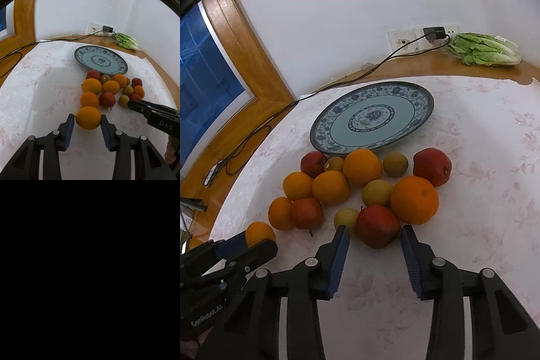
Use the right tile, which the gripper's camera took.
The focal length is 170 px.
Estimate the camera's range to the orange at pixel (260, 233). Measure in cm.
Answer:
It's 13.1 cm away.
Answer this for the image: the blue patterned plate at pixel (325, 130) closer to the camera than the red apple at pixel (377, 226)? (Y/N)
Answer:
N
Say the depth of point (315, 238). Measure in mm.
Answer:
I'd estimate 151 mm.
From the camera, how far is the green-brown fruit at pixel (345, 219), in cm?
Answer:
I'd estimate 12.9 cm.
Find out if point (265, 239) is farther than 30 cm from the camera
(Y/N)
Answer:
N
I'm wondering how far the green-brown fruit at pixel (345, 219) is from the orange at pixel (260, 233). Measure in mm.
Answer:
That's roughly 83 mm.
